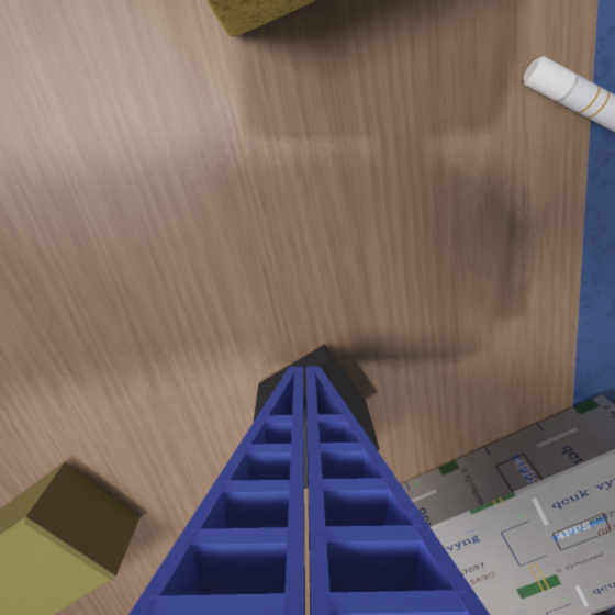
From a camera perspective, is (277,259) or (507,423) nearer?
(277,259)

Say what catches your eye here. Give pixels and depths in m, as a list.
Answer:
- box [533,514]: 0.145 m
- block [59,543]: 0.138 m

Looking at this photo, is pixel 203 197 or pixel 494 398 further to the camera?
pixel 494 398

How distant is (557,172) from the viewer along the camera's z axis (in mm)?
122

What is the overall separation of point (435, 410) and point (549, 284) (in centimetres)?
6.1

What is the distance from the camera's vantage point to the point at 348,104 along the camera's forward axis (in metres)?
0.11

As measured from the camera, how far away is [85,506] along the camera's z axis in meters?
0.15

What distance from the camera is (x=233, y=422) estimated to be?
0.15 meters

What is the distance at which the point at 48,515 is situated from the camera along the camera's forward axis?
0.14 metres

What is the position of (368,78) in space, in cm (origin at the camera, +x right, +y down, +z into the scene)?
(1.7, -6.4, 11.0)

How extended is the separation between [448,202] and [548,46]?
0.05 metres

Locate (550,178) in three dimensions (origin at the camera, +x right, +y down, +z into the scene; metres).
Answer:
(0.075, -0.040, 0.122)

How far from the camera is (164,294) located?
133 mm

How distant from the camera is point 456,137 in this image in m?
0.12

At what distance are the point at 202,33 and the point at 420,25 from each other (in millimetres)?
58

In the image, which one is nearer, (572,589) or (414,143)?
(414,143)

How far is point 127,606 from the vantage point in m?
0.19

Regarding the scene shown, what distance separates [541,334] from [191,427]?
136 mm
